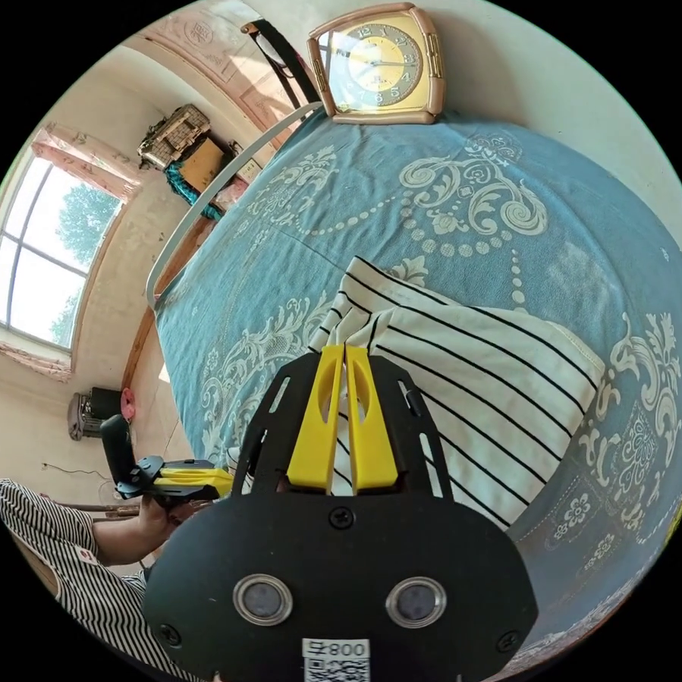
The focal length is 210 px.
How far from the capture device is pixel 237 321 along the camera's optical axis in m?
0.478

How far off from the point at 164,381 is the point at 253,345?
296.0cm

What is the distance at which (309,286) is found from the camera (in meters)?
0.407

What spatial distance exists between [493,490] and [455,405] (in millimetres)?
124

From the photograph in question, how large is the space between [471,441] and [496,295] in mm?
205

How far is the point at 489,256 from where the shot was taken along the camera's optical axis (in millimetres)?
271

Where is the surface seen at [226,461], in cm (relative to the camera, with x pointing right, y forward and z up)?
(-24.0, 36.0, -24.7)

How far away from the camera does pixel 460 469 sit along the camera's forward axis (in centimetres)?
20.5

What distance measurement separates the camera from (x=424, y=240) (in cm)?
32.8

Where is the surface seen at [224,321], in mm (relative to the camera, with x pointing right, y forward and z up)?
(-302, 502, 54)

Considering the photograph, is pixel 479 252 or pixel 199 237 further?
pixel 199 237

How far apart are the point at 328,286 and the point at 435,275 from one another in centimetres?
18.8

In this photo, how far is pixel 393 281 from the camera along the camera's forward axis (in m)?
0.310

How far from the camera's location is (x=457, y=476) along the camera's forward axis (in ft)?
0.668

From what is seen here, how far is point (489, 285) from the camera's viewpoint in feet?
0.863

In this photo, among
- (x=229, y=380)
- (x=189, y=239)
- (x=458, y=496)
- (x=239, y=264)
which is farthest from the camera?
(x=189, y=239)

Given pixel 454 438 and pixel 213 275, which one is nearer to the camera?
pixel 454 438

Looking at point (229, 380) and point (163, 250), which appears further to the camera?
point (163, 250)

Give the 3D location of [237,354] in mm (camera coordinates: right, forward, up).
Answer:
(-234, 444, -28)

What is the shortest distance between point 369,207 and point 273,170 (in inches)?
23.21

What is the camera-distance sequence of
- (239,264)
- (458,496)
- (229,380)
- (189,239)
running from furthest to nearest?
(189,239)
(239,264)
(229,380)
(458,496)

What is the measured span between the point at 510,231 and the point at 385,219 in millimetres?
233

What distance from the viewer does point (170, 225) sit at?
2.437m
